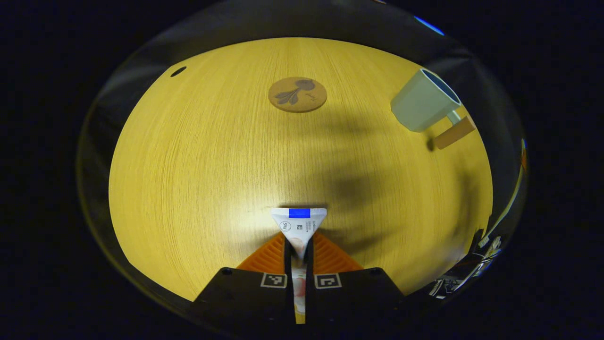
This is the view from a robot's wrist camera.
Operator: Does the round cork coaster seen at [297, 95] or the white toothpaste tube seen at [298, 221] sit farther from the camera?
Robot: round cork coaster
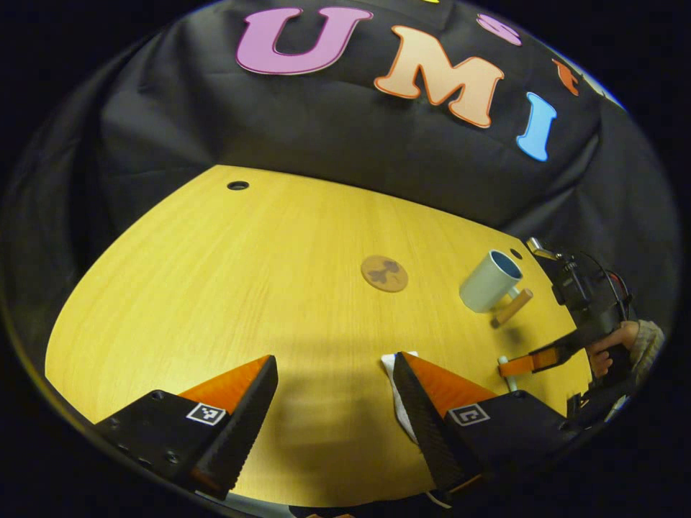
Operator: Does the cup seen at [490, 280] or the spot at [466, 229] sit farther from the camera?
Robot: spot at [466, 229]
